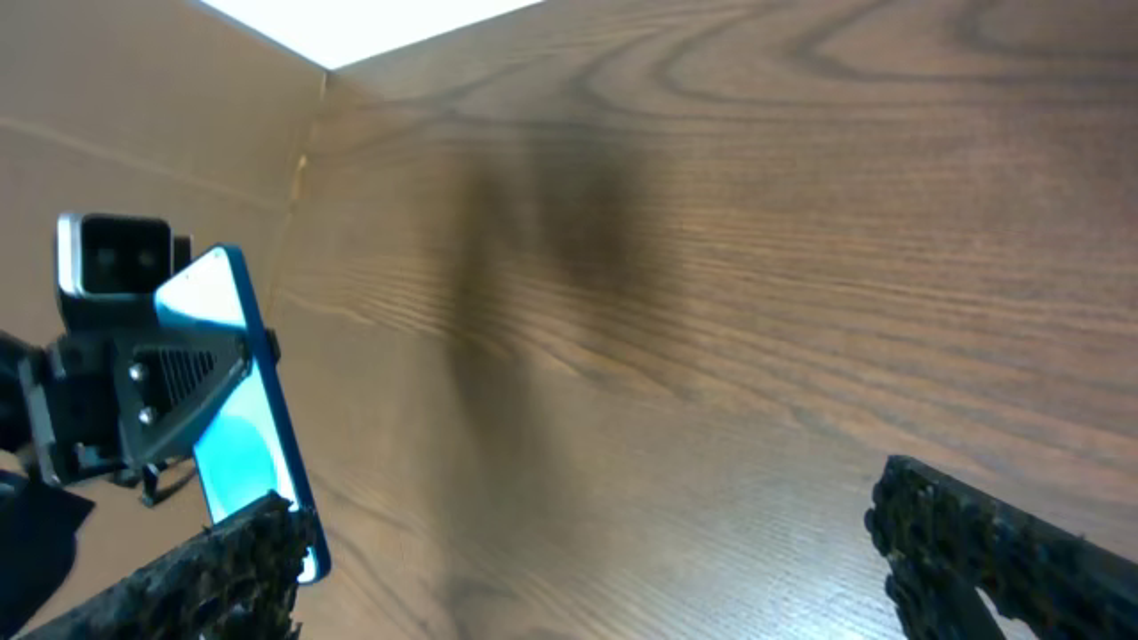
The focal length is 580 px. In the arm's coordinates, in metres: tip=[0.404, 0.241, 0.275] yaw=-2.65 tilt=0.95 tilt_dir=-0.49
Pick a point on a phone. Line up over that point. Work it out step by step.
Phone: pixel (246, 452)
Spot straight below the gripper: (889, 511)
Offset right in the picture: about -0.217 m
Offset up in the picture: about 0.024 m
Picture right, in the arm's axes = (cos(yaw), sin(yaw)) = (cos(-2.65), sin(-2.65)) = (-0.882, -0.472)
Picture up, in the arm's axes = (-sin(yaw), cos(yaw)) = (0.472, -0.882)
Move = offset right * picture right + offset up * picture up = -0.217 * (-0.882, -0.472) + 0.024 * (0.472, -0.882) = (0.203, 0.081) m
New position = tip + move = (0.404, 0.241) + (0.203, 0.081) = (0.607, 0.322) m
Distance to move = sqrt(0.203^2 + 0.081^2) = 0.219 m
Lined up before moving (within 0.02 m)? 0.219 >= 0.02, so no
